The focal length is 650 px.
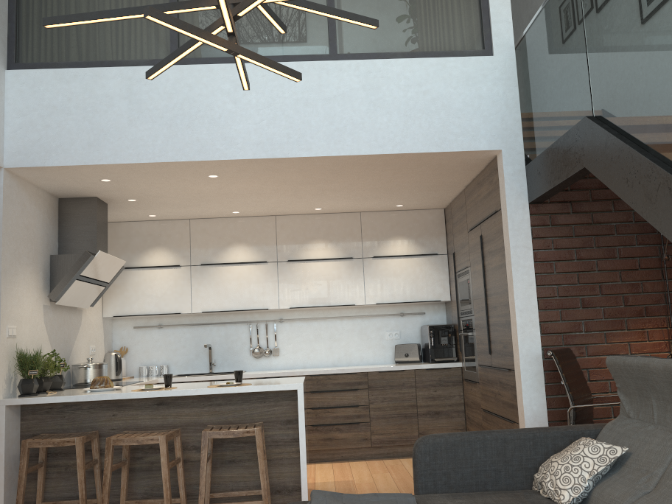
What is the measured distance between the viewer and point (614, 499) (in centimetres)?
251

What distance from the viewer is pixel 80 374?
5392 mm

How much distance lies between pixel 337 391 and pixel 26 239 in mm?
2979

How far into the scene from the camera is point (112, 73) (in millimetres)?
4605

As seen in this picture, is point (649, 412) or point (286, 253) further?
point (286, 253)

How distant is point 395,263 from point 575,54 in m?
3.19

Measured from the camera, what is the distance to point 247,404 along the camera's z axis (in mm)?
4546

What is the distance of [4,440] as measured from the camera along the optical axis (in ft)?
14.0

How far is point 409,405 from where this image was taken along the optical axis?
6138 millimetres

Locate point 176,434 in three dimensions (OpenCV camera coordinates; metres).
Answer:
(-1.03, 1.18, 4.23)

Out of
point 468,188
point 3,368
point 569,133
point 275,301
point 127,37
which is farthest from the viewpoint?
point 275,301

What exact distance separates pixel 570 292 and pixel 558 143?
112cm

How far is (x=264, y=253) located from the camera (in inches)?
258

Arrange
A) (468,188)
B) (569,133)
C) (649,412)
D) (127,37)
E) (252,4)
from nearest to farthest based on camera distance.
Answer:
(252,4)
(649,412)
(569,133)
(127,37)
(468,188)

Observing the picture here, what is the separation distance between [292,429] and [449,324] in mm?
2385

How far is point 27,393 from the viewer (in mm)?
4455

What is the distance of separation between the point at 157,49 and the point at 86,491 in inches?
119

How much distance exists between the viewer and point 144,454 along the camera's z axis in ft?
14.7

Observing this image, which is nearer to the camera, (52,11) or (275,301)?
(52,11)

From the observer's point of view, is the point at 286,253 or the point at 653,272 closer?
the point at 653,272

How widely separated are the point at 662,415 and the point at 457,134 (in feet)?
8.18

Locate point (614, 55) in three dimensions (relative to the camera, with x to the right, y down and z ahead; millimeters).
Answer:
(1414, -998, 3301)

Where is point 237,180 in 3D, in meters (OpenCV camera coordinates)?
(-0.77, -0.56, 5.12)
